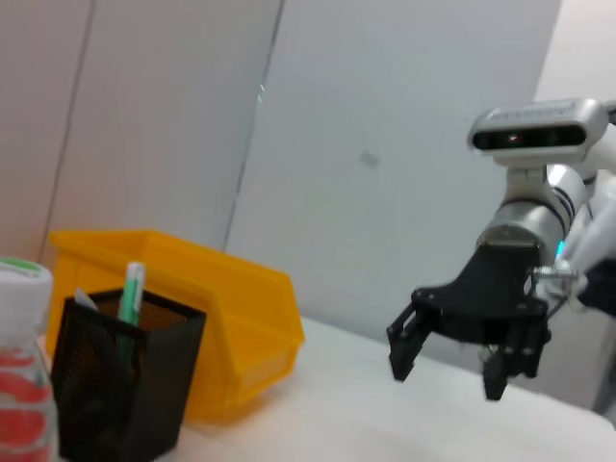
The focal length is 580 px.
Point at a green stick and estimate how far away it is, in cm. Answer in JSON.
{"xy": [131, 298], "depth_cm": 44.3}
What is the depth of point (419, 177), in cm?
86.5
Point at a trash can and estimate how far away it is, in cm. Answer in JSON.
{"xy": [221, 327], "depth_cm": 46.2}
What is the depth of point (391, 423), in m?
0.589
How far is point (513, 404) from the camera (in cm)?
72.9
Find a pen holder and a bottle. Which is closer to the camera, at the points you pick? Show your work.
Pen holder: pixel (120, 384), depth ≈ 38.2 cm
Bottle: pixel (24, 376), depth ≈ 21.0 cm
Comparison: 21.0 < 38.2
Closer to the camera: bottle
